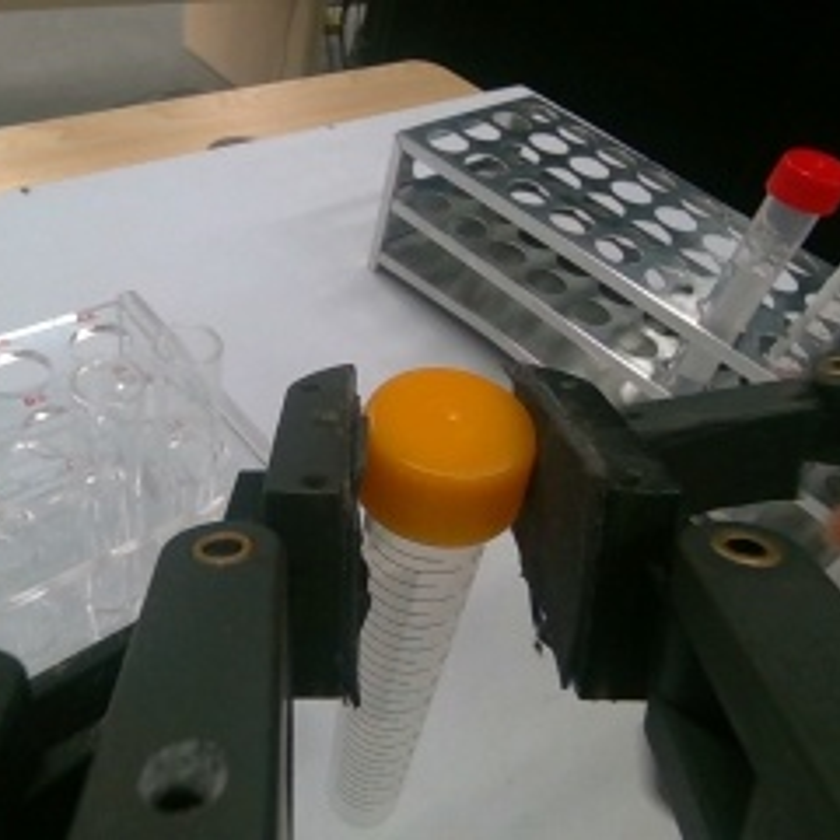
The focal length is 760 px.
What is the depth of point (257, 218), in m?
0.40
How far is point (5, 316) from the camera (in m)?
0.32
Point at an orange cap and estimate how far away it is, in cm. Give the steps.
Pixel: (453, 446)
Edge pixels: (441, 545), (456, 374)
Span in the image = sqrt((456 - 441)^2 + (545 - 374)^2) = 172 px
Physical span ≈ 2.1 cm
Distance from the camera = focal length * physical span / span in the image = 760 * 2.1 / 172 = 9.3 cm
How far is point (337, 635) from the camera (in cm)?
7.2
